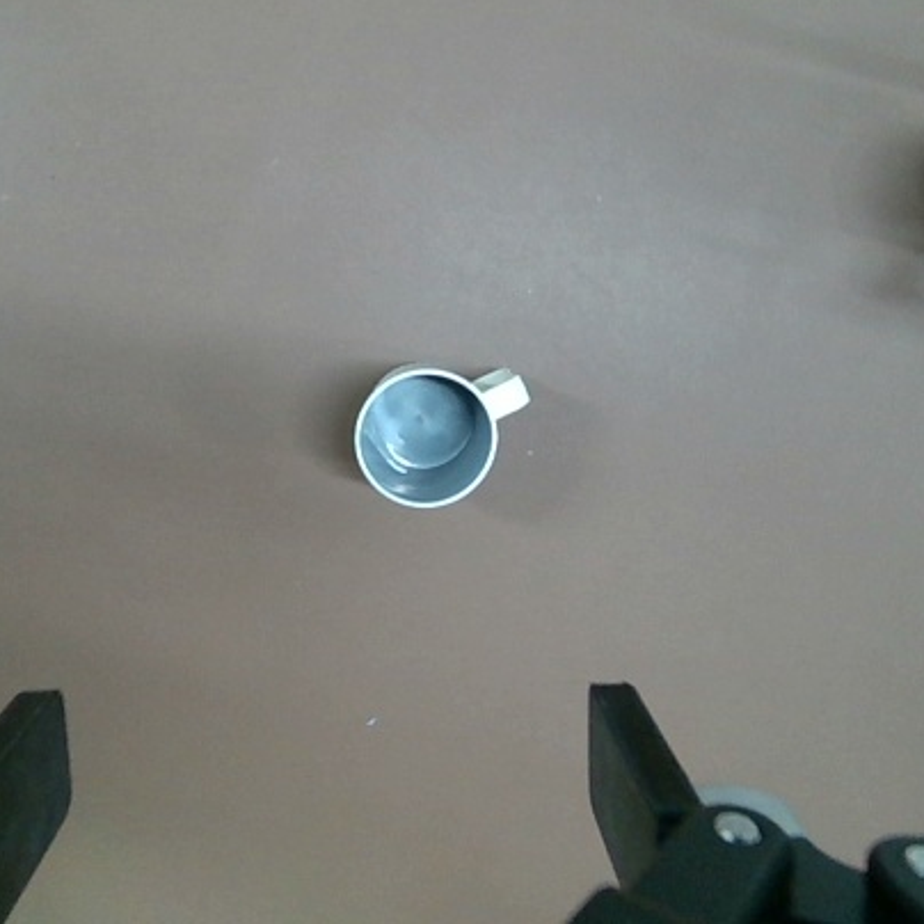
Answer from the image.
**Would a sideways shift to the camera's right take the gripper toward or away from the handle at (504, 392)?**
toward

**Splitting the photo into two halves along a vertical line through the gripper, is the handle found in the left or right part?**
right

